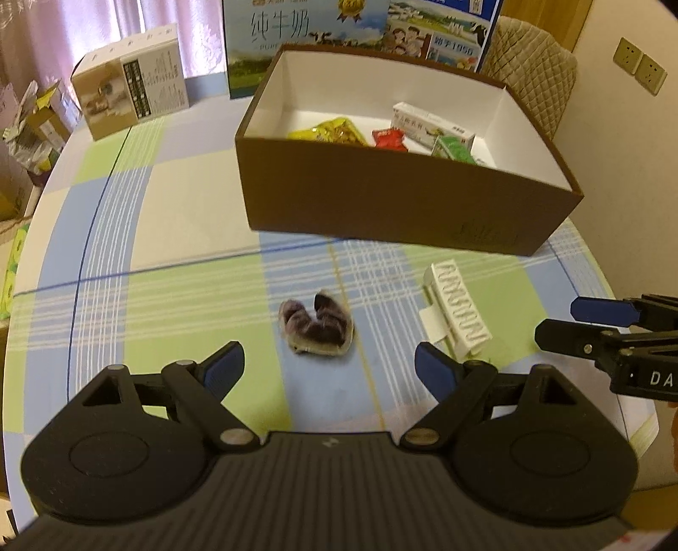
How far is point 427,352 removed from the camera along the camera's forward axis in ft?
0.42

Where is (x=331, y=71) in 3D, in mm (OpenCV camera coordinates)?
(1, -285, 389)

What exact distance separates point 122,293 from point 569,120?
116.4 centimetres

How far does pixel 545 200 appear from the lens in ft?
0.84

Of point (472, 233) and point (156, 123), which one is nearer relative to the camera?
point (472, 233)

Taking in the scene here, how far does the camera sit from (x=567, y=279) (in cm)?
33.1

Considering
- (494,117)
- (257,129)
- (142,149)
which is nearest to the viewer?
(257,129)

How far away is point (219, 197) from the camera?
1.145 ft

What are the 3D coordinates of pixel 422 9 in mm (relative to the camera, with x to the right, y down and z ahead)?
(168, -476, 412)

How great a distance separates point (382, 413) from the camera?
0.791 ft

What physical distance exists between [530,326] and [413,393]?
0.16 metres

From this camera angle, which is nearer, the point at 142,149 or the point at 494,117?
the point at 142,149

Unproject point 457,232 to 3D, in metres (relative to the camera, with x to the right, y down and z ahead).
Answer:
(0.134, -0.039, 0.313)

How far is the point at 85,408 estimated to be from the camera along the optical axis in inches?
2.23

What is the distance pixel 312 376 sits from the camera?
0.836ft

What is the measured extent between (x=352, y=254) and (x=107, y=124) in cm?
45.6

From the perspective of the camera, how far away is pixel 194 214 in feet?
1.09

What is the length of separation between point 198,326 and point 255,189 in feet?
0.44

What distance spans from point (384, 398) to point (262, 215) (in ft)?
0.68

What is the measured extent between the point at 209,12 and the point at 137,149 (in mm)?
1086

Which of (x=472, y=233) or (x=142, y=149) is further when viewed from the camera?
(x=142, y=149)

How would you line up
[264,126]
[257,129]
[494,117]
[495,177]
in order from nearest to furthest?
[495,177] → [257,129] → [264,126] → [494,117]

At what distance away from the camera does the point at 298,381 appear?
9.90 inches
